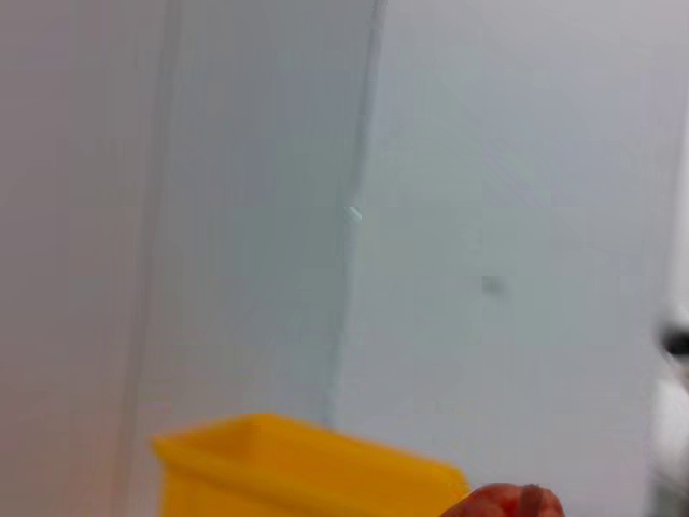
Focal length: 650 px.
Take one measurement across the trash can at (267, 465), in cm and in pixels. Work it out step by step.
Actual size ≈ 21.0 cm
Opposite edges: (164, 465), (449, 465)
Size in pixels = 449 - 164 = 285 px
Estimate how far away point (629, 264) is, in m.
0.795
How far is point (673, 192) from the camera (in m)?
0.783
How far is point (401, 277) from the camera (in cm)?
89.1
